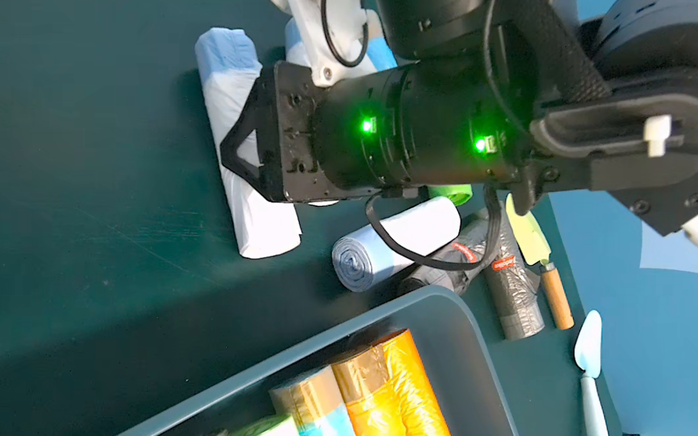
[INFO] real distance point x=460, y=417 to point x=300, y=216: 21.5 cm
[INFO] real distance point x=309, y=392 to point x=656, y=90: 22.4 cm
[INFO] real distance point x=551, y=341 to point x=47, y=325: 56.4 cm
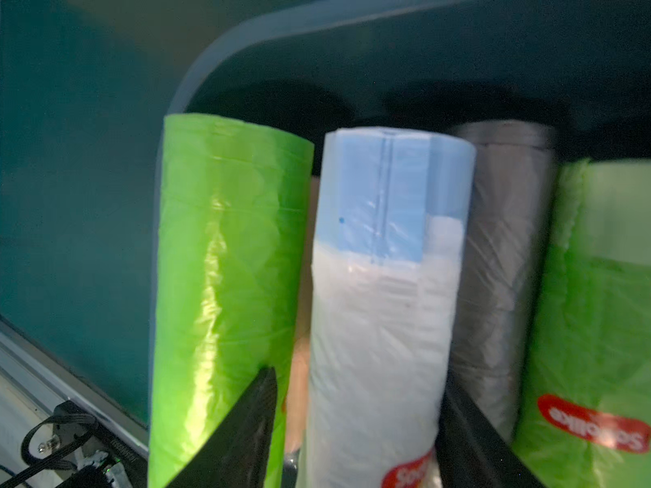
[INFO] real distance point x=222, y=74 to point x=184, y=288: 7.3 cm
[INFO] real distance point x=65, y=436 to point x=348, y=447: 33.8 cm
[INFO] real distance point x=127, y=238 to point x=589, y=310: 29.0 cm
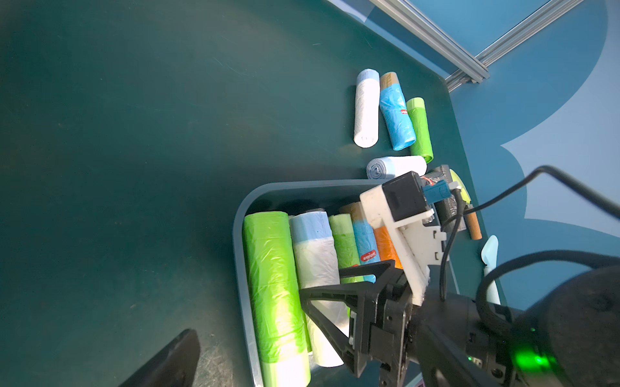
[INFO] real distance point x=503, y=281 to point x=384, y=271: 67.1 cm
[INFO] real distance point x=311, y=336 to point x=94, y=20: 38.9 cm
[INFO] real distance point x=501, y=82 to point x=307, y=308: 80.7 cm
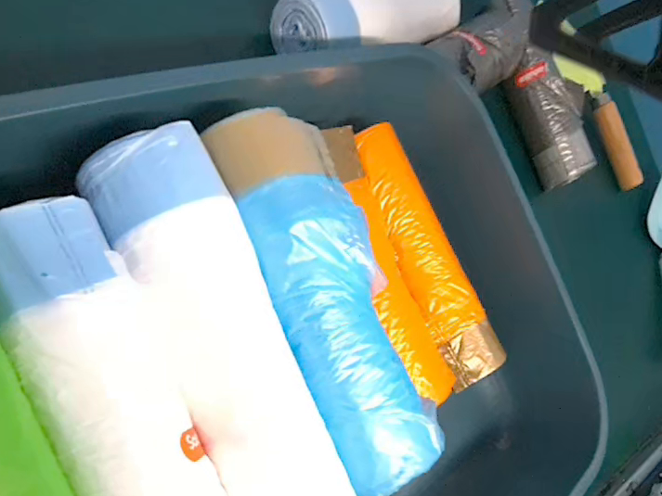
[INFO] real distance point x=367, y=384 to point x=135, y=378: 8.6 cm
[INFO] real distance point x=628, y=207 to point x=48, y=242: 55.4 cm
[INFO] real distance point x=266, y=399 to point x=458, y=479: 18.6 cm
